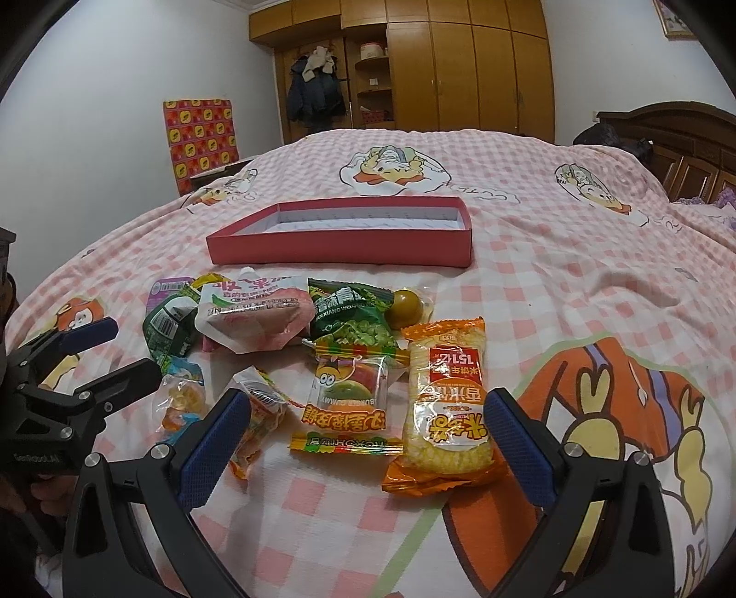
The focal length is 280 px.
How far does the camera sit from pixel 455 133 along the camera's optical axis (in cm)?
75.1

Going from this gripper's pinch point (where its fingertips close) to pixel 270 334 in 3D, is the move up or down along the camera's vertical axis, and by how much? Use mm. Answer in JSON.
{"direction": "up", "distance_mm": 22}

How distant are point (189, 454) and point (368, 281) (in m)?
0.18

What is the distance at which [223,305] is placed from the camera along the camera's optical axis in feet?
0.49

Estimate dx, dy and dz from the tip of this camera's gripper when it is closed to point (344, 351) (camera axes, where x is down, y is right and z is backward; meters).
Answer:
(-0.015, -0.014, -0.015)

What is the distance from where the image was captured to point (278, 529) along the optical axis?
0.295ft

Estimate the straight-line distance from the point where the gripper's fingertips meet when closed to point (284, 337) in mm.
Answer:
58

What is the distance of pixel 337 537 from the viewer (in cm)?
8.8

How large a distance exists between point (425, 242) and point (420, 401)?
146 millimetres

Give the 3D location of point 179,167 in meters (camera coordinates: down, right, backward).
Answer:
(-1.057, -1.418, -1.563)

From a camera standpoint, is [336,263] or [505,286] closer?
[505,286]

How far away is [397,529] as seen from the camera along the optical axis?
0.09 m

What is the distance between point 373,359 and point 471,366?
4.8cm

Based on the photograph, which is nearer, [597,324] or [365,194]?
[597,324]

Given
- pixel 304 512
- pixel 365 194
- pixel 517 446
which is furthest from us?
pixel 365 194

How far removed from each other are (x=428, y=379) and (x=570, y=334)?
0.341ft

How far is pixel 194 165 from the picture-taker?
1.72 metres

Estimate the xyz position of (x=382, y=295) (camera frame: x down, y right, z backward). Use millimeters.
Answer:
(-9, 8, -176)

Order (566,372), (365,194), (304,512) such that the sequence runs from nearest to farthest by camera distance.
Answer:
(304,512), (566,372), (365,194)

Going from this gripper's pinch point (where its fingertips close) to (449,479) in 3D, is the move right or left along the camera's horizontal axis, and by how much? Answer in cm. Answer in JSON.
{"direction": "right", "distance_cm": 3.2}

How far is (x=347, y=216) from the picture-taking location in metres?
0.40

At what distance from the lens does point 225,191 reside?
2.434 feet

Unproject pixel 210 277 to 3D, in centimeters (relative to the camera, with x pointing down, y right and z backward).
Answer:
(-2.6, -13.0, -20.6)

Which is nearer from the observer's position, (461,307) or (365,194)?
(461,307)

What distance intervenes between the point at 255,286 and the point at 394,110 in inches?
109.94

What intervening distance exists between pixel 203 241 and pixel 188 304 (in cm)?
25.0

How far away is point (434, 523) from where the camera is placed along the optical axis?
0.298 ft
